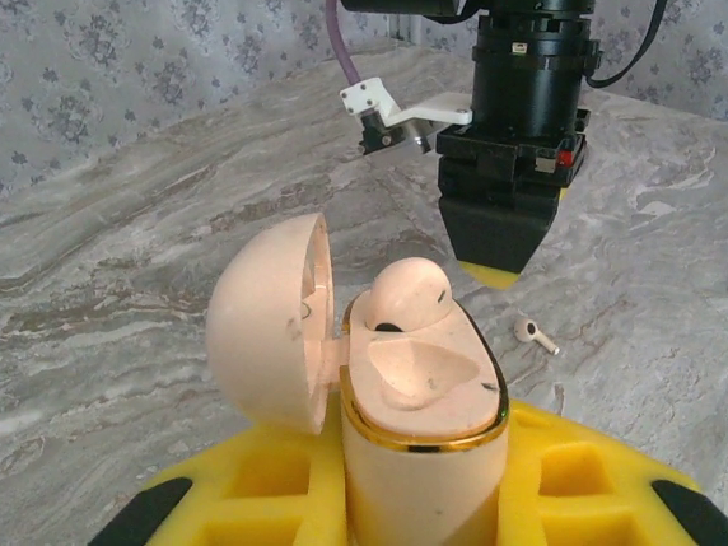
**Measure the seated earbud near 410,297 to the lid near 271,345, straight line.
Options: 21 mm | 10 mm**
21 mm

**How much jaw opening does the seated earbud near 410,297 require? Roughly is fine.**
12 mm.

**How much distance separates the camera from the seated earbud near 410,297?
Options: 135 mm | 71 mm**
71 mm

